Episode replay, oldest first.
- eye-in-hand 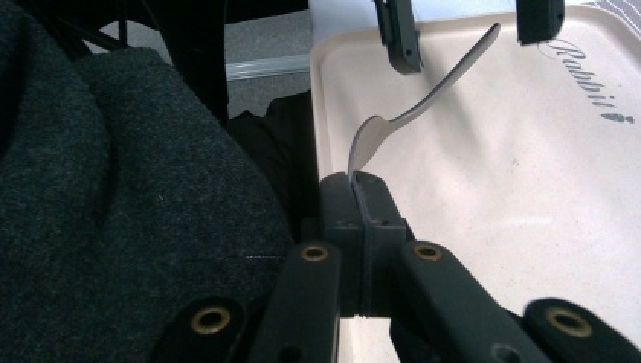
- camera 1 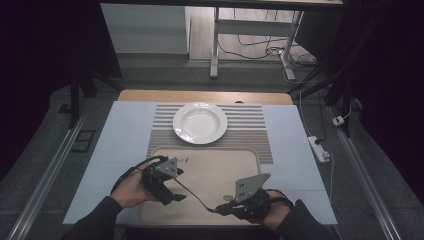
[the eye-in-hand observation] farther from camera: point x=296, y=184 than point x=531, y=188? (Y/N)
Y
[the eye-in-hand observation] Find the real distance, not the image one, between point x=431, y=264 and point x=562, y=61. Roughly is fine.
0.29m
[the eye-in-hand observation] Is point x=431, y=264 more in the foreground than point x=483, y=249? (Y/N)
Y
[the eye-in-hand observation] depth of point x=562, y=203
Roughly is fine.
0.21m
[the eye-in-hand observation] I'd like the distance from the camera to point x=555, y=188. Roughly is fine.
0.21m
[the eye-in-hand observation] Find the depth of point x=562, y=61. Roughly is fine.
0.27m
